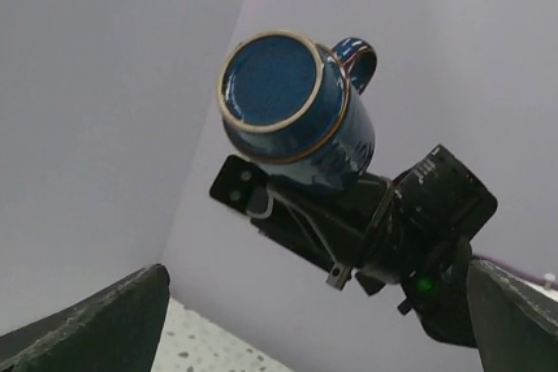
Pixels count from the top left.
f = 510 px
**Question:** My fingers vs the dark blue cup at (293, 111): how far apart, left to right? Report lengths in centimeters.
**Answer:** 1.4 centimeters left

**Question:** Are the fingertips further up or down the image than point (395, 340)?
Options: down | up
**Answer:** up

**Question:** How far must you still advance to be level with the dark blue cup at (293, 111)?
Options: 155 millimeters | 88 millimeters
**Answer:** 88 millimeters

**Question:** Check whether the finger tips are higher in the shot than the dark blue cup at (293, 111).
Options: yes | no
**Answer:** no

